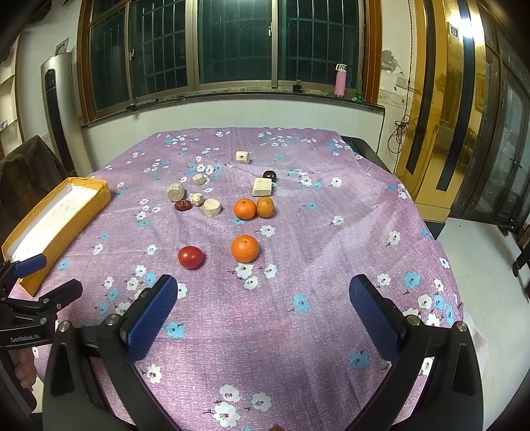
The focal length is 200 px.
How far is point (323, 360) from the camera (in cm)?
15.7
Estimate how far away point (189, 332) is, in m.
0.18
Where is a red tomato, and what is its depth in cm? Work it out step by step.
Location: (190, 256)
Edges: (190, 245), (190, 269)
Apparent span = 269 − 245 = 24 px
Real span ≈ 2.9 cm
Distance = focal length × real span / apparent span = 200 × 2.9 / 24 = 24.2 cm
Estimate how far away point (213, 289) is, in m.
0.22
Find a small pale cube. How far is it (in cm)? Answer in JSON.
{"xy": [262, 187], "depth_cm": 36.4}
